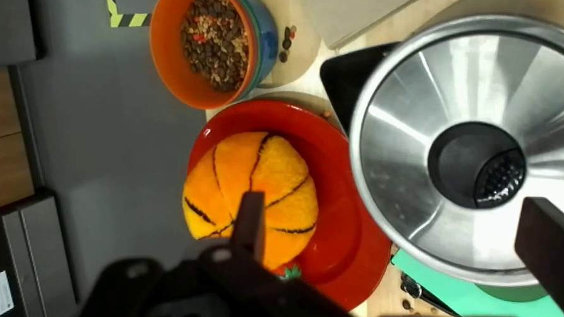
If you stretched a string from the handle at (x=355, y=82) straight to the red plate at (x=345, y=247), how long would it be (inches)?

12.2 inches.

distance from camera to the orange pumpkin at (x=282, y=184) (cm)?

42.6 centimeters.

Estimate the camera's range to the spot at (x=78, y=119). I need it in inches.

87.8 inches.

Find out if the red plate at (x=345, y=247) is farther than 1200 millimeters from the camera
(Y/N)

N.

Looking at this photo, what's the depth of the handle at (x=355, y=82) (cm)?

21.5 centimeters.

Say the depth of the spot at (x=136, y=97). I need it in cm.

197.9 centimeters.

